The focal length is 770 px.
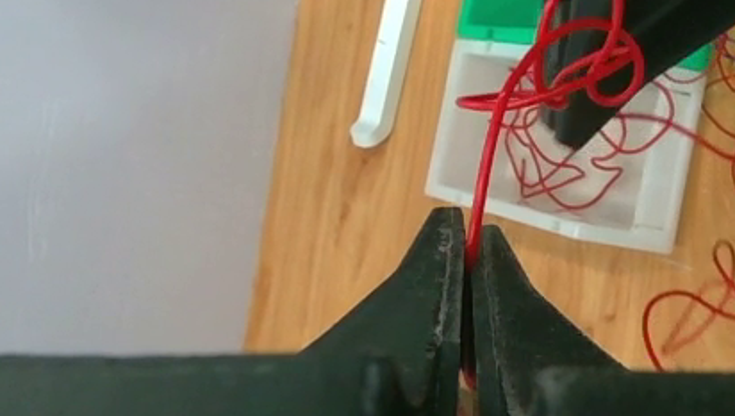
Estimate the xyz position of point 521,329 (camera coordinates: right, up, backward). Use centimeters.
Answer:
(1.8, -1.4, -9.0)

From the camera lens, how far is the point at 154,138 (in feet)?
2.575

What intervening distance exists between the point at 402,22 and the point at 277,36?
0.645 ft

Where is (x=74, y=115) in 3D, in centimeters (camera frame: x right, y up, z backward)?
(-26.2, 8.6, -73.2)

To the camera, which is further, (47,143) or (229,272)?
(229,272)

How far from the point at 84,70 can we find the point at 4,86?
6.8 centimetres

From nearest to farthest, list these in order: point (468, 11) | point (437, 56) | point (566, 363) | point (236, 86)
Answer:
point (566, 363) → point (468, 11) → point (437, 56) → point (236, 86)

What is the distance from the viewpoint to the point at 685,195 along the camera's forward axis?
1.656ft

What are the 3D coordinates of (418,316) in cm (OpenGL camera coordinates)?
(0.6, -1.3, -9.4)

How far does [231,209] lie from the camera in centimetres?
85.3

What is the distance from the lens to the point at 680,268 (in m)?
0.506

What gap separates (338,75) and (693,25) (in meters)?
0.619

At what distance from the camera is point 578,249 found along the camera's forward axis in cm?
56.7

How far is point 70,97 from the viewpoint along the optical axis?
0.728 metres

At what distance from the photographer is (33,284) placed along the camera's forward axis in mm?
737

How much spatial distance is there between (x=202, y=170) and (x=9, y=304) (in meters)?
0.210

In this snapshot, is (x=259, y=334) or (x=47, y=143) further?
(x=259, y=334)

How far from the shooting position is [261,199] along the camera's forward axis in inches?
34.42

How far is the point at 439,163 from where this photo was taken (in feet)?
1.892

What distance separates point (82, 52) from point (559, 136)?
611 mm

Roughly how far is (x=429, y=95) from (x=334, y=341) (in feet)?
2.039

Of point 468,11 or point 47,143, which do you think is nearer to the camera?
point 468,11

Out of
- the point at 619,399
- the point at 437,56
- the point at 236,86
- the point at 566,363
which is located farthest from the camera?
the point at 236,86
